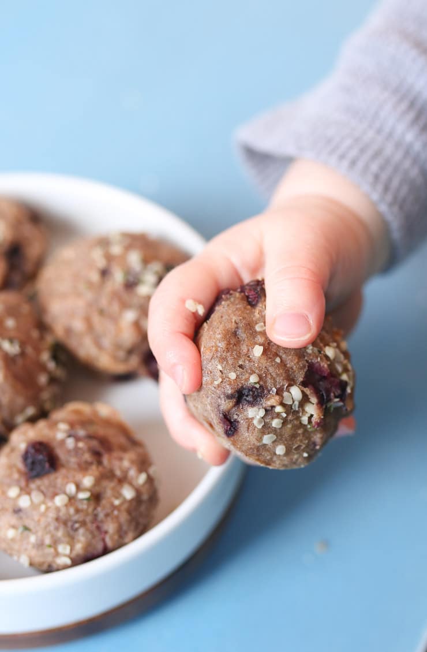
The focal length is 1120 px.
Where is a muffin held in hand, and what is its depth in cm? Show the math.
Location: (269, 384)
Opposite edges: (211, 312), (319, 449)
Span in pixels = √((319 − 211)² + (449 − 312)²) = 174 px
Actual span ≈ 4.4 cm
Depth = focal length × actual span / span in pixels = 1120 × 4.4 / 174 = 28.3 cm
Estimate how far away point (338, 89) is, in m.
0.38
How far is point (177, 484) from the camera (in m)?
0.35
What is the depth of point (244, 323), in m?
0.28
